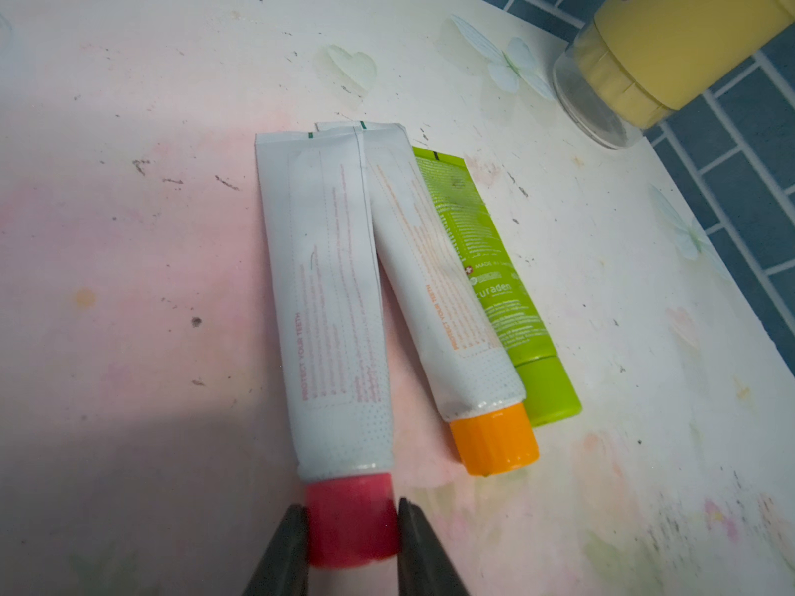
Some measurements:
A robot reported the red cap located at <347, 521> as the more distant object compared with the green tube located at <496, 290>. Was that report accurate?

No

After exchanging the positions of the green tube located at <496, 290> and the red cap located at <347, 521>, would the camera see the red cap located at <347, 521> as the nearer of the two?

No

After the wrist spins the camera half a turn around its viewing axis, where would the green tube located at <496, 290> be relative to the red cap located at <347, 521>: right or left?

Left

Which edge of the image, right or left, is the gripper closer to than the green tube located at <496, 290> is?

Left

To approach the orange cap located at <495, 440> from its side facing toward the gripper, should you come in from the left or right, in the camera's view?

Left

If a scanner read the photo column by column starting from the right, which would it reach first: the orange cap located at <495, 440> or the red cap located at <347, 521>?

The orange cap

